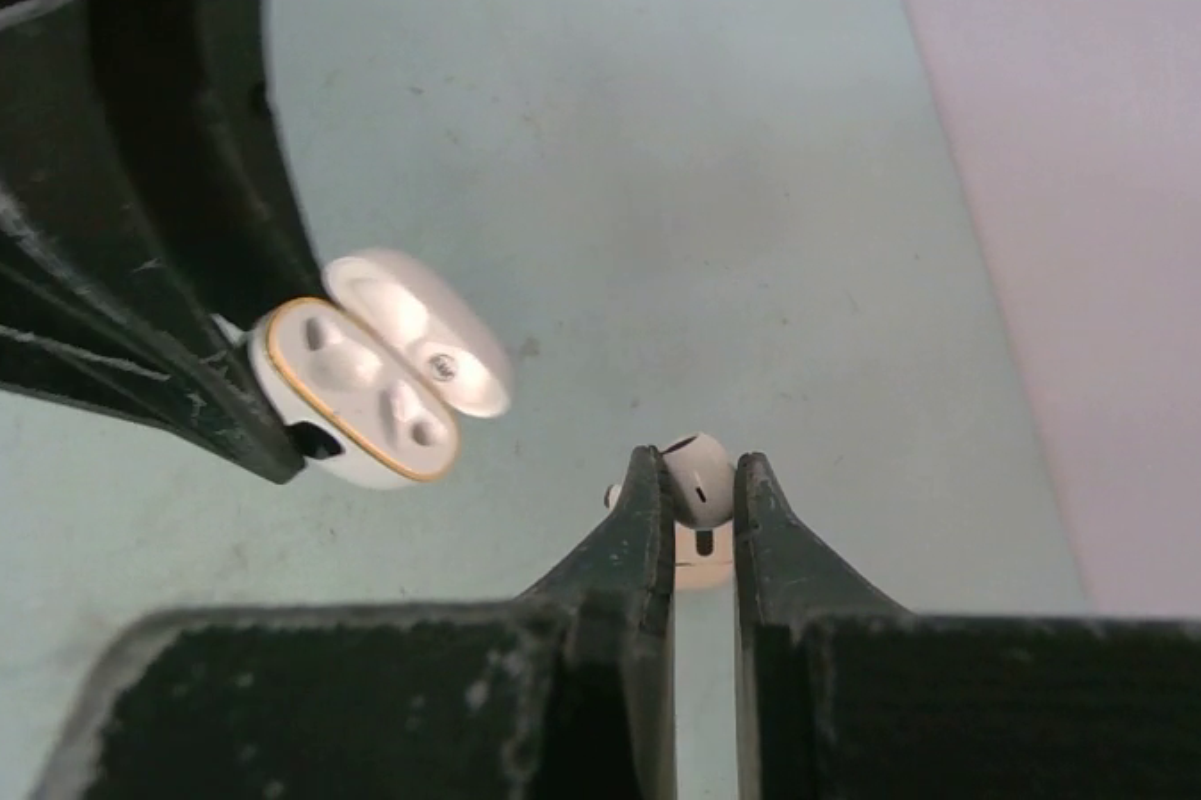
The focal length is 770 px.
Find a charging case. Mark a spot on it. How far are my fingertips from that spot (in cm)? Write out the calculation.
Where the fingertips would meet: at (706, 466), depth ≈ 14.9 cm
Charging case: at (380, 362), depth ≈ 17.9 cm
Ahead = object depth - fingertip depth = 17.9 - 14.9 = 3.0 cm
Right of the fingertips ≈ -7.7 cm
Down from the fingertips ≈ -2.0 cm
Distance = √(ahead² + right² + down²) = √(3.0² + (-7.7)² + (-2.0)²) = 8.5 cm
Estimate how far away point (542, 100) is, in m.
0.46
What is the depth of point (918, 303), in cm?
62.0
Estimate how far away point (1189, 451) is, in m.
0.59
